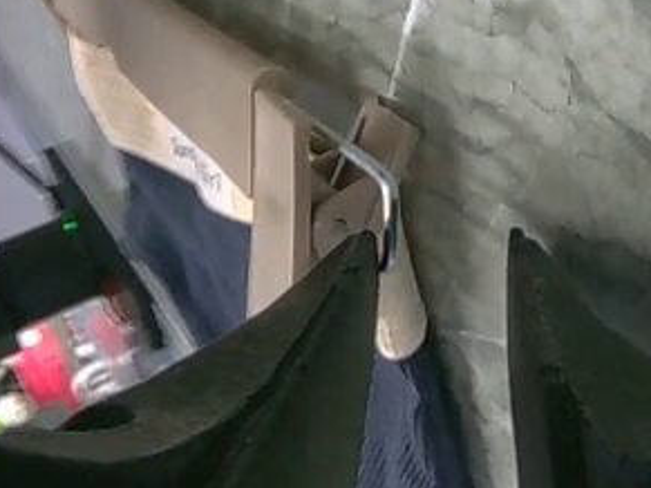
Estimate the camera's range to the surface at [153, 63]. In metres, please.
Roughly 0.246 metres from the viewpoint.
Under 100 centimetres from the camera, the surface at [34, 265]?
yes
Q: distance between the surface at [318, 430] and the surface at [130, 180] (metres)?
Best guess: 0.331 metres.
